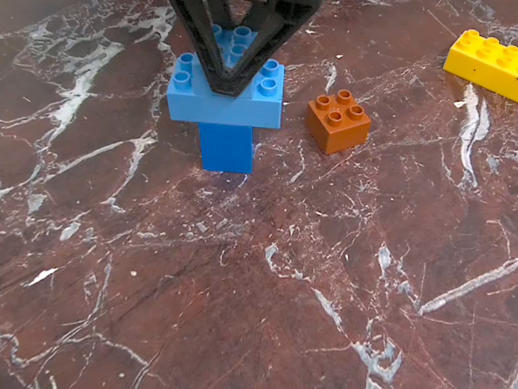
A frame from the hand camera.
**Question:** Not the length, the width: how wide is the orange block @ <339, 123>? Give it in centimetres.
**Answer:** 3.8cm.

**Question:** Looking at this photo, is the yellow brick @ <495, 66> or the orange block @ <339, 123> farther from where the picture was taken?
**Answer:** The yellow brick.

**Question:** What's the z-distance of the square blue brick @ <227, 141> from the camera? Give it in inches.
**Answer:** 10.3in.

